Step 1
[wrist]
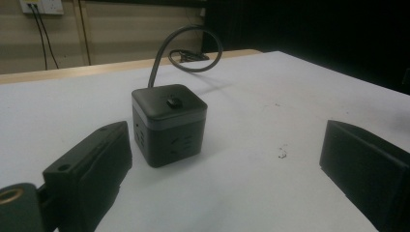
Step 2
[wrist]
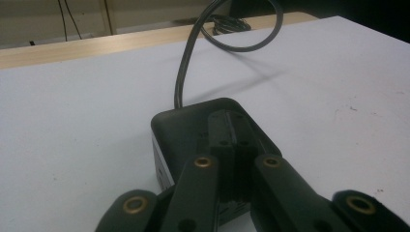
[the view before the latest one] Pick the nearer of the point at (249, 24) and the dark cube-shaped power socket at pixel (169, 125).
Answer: The dark cube-shaped power socket at pixel (169, 125).
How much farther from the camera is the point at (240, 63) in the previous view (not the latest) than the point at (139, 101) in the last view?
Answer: 29.5 cm.
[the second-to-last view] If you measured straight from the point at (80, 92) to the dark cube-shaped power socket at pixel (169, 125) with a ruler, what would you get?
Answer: Around 19.9 cm.
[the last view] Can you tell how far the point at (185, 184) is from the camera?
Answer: Around 6.1 cm.
